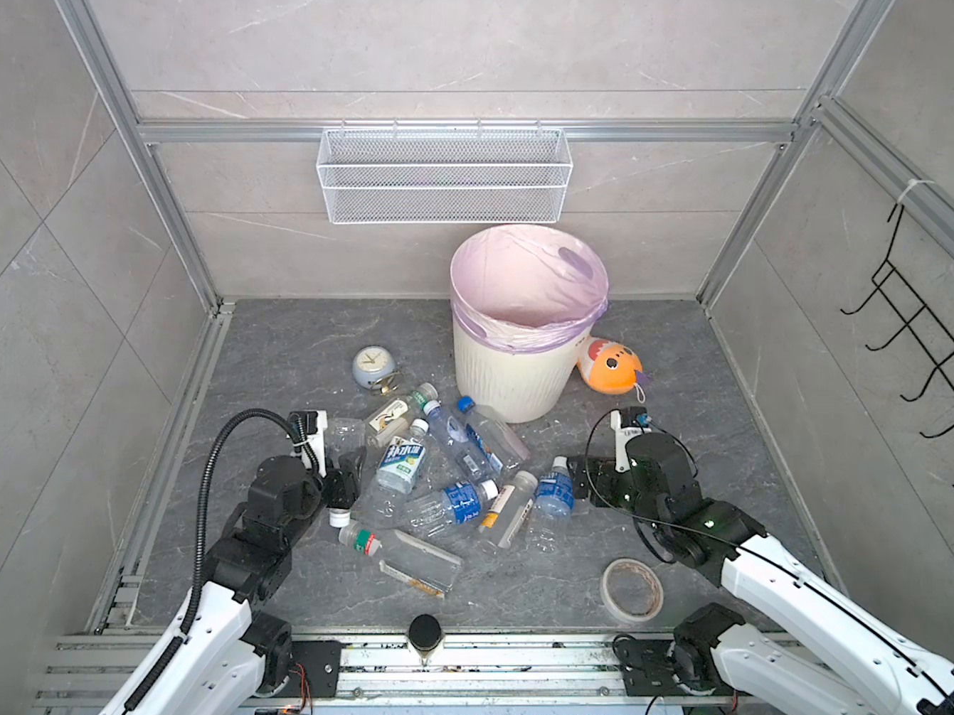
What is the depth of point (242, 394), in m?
1.065
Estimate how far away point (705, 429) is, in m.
1.015
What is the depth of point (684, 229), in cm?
111.2
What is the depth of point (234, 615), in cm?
53.2
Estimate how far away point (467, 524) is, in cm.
87.7
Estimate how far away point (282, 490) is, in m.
0.596
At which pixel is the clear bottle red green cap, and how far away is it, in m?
(413, 561), 0.852 m
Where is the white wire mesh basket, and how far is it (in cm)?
(363, 183), 89.8 cm
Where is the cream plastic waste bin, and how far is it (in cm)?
(518, 385), 89.9 cm
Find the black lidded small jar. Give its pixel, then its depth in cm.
(424, 630), 70.5 cm
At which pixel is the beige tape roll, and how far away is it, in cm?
(630, 589), 82.8 cm
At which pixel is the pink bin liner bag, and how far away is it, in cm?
(519, 289), 103.4 cm
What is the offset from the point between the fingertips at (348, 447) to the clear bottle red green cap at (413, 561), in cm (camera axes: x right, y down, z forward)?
10.1, 19.5, 3.9
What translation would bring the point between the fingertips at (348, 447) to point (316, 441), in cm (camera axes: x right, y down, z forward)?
-2.8, -2.8, -9.7
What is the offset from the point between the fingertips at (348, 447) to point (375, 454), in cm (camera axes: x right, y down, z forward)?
2.5, 4.5, 15.6
